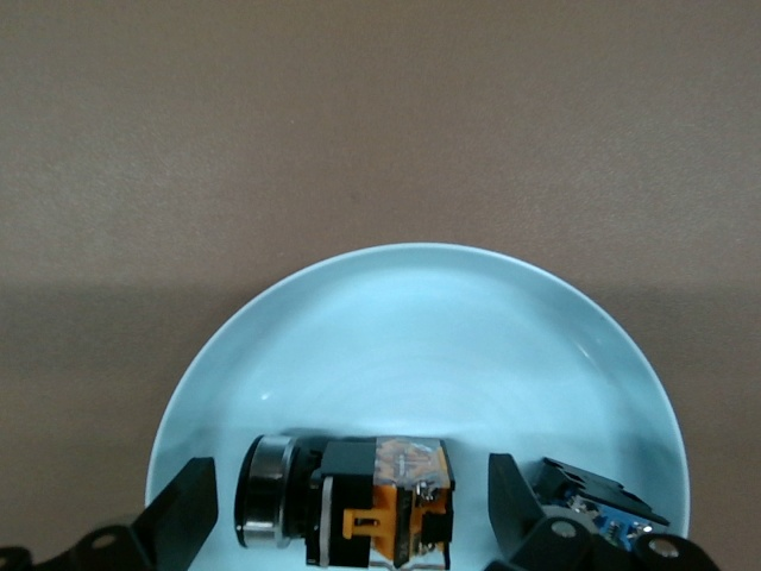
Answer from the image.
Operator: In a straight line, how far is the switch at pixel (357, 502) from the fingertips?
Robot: 1.1 inches.
